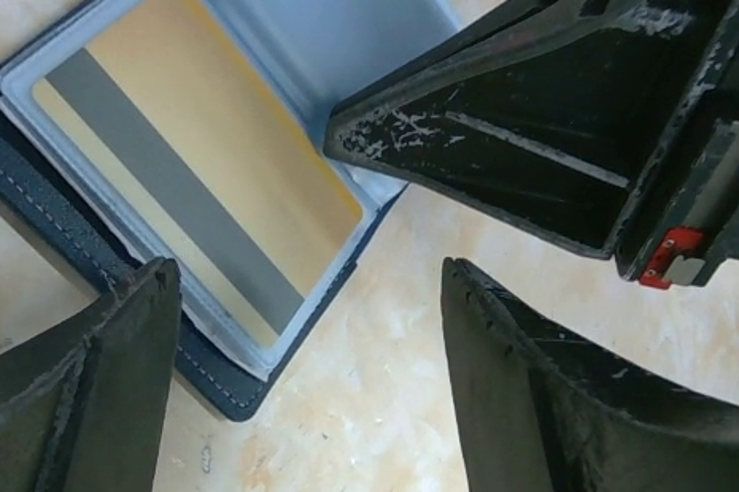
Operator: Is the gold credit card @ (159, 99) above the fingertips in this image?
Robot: Yes.
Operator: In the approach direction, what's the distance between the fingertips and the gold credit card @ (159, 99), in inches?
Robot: 1.7 in.
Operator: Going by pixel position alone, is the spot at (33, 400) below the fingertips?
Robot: Yes.
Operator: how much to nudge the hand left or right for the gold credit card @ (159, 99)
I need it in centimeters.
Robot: Left: 3.7 cm.
